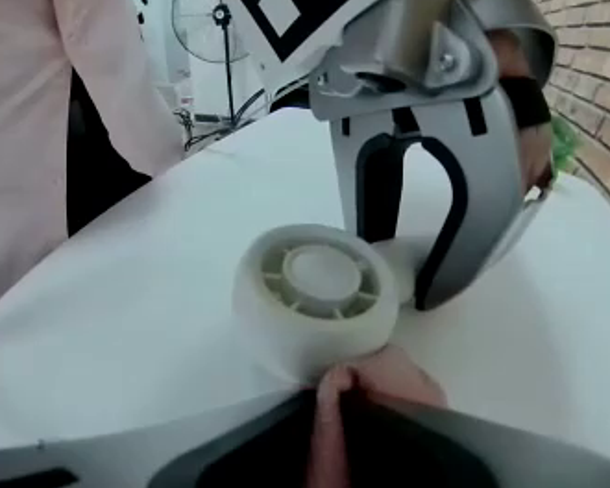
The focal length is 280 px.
Out of the surface at x=368, y=150 and the surface at x=463, y=87, closest to the camera is the surface at x=463, y=87.
In camera coordinates, the surface at x=113, y=355 has a depth of 13.4 centimeters.
Looking through the camera, the surface at x=143, y=159 is about 28.4 centimeters away.
The surface at x=368, y=150 and the surface at x=318, y=414 sit about 12.3 centimeters from each other.
In this image, the depth of the surface at x=483, y=17 is roughly 6.7 centimeters.
The surface at x=318, y=414 lies at roughly 9.6 centimeters from the camera.
From the viewpoint of this photo, the surface at x=378, y=26 is 6.9 centimeters away.
